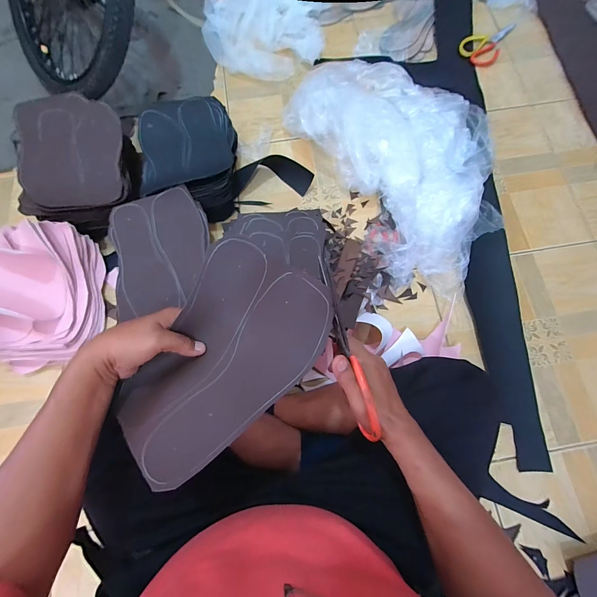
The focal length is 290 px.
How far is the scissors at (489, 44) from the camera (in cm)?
83.6
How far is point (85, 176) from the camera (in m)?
0.59
